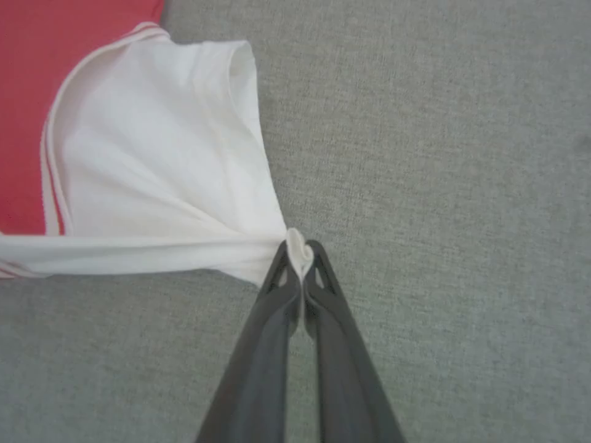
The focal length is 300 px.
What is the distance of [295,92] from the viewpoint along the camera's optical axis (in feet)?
0.515

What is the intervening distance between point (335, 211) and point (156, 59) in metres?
0.114

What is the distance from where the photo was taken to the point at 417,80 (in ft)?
0.515

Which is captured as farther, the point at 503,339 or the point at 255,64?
the point at 255,64

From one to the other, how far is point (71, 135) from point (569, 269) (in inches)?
9.64

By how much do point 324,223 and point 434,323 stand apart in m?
0.067

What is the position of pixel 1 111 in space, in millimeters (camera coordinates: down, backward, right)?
(-56, -145, -149)

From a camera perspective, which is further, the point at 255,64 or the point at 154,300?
the point at 255,64

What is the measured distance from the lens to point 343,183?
146mm

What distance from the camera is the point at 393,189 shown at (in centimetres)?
14.5

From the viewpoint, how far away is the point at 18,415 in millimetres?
129

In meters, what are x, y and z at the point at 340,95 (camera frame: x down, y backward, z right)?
(-0.065, -0.157, 0.023)

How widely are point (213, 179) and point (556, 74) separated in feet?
0.619

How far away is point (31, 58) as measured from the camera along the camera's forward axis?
0.150 meters

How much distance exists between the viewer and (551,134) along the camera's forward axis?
154 millimetres

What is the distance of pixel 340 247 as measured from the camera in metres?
0.140

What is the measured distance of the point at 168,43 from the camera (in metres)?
0.151

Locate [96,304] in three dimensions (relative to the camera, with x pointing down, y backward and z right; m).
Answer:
(0.039, -0.138, -0.092)

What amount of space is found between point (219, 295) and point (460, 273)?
0.362 ft

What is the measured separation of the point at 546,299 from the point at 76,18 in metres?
0.275

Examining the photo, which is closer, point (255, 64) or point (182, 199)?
point (182, 199)
